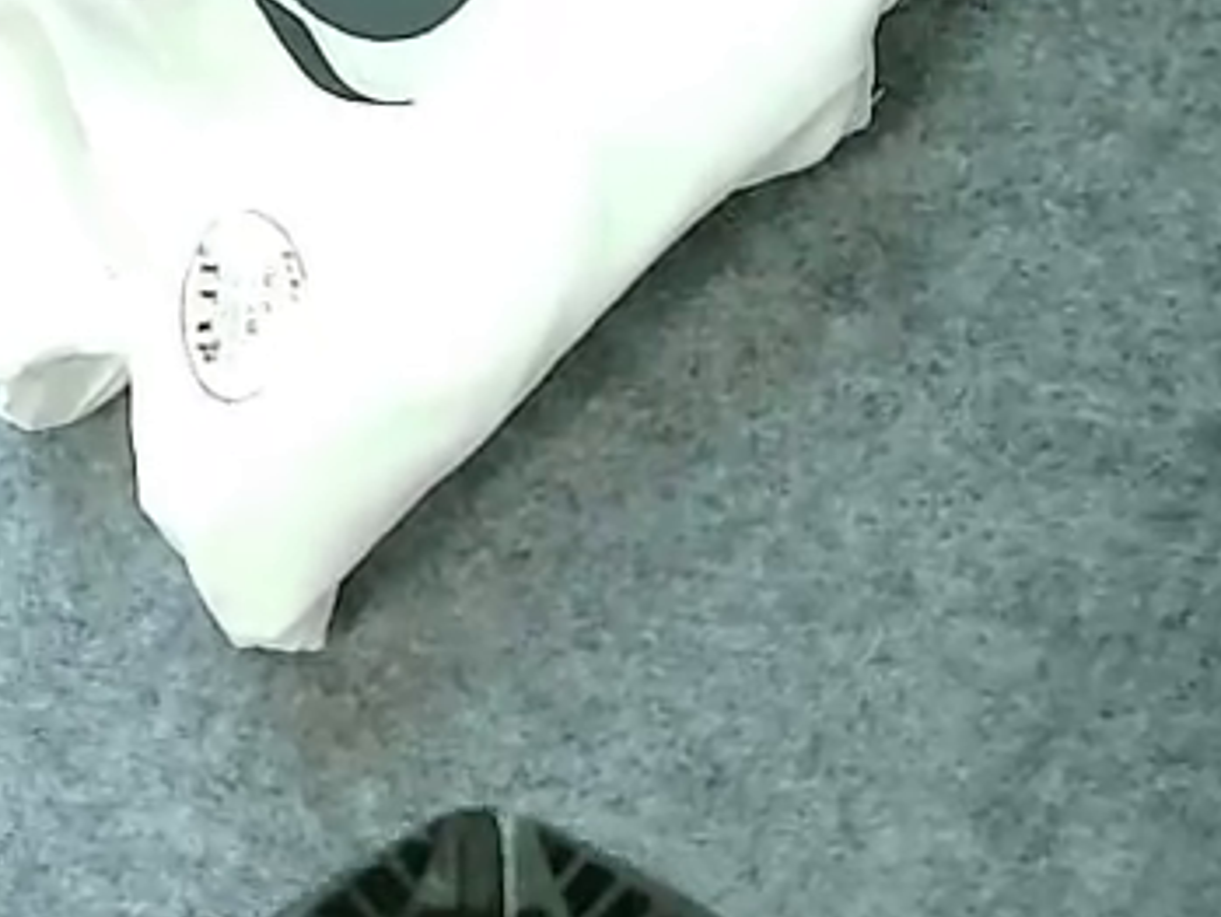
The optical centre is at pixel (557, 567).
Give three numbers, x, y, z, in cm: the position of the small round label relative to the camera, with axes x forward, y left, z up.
21.5, 4.3, 4.0
